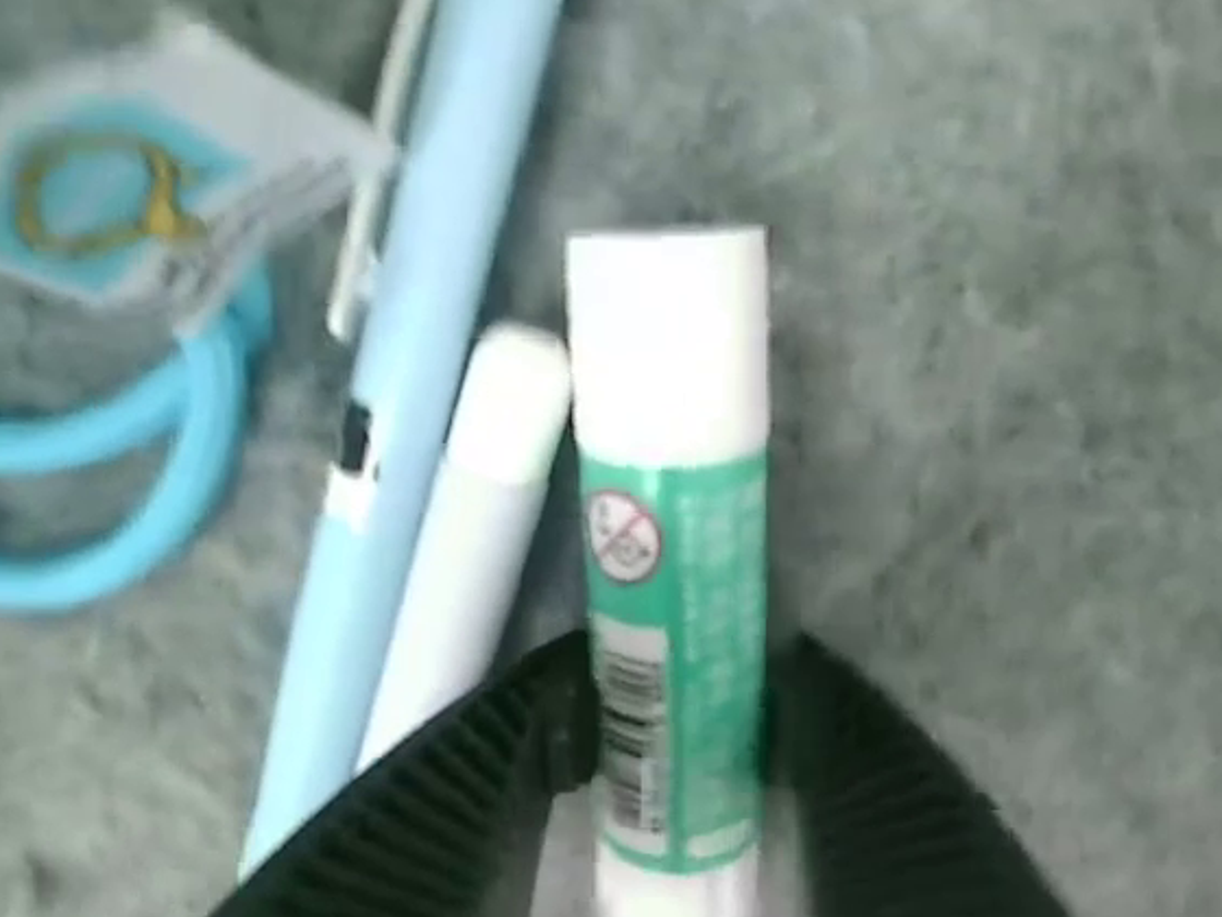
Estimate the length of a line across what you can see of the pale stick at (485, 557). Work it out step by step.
Actual span ≈ 1.2 cm
Opposite edges: (420, 539), (522, 568)
Span in pixels = √((522 - 420)² + (568 - 539)²) = 106 px
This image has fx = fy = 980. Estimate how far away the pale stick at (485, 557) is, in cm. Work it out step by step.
Distance = focal length × actual span / span in pixels = 980 × 1.2 / 106 = 11.1 cm
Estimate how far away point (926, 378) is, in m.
0.109
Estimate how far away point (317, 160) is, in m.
0.085
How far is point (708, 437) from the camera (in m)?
0.097
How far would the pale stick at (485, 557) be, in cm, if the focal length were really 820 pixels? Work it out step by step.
Distance = focal length × actual span / span in pixels = 820 × 1.2 / 106 = 9.3 cm
